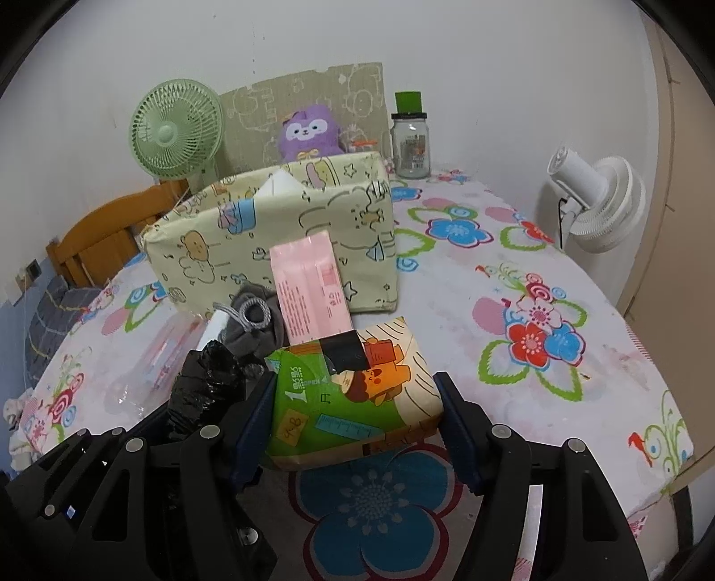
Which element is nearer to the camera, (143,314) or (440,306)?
(440,306)

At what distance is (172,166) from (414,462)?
58.8cm

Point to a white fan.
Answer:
[599, 201]

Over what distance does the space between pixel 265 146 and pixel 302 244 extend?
0.58m

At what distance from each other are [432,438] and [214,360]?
115mm

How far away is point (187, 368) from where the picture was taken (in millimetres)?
108

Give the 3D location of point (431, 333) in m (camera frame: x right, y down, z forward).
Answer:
(0.053, 0.019, 0.186)

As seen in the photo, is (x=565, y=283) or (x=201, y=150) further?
(x=201, y=150)

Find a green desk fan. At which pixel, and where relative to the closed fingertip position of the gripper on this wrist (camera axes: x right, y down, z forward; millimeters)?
(175, 133), offset (-328, -351, 218)

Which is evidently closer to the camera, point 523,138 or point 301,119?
point 301,119

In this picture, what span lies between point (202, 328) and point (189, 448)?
6.38 inches

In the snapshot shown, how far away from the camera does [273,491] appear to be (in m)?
0.11

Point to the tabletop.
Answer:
[595, 358]

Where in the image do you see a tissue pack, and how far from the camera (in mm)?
(353, 393), 103 mm

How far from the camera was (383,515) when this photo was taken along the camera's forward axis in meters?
0.10

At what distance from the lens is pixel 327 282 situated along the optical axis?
16.0cm

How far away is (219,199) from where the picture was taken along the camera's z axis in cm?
27.3

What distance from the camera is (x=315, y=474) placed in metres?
0.12

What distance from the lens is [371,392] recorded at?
102mm

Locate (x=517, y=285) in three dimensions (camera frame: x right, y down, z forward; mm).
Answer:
(141, -18, 210)

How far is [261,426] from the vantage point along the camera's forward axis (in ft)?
0.28

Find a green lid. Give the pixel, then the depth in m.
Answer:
(408,102), 0.413 m
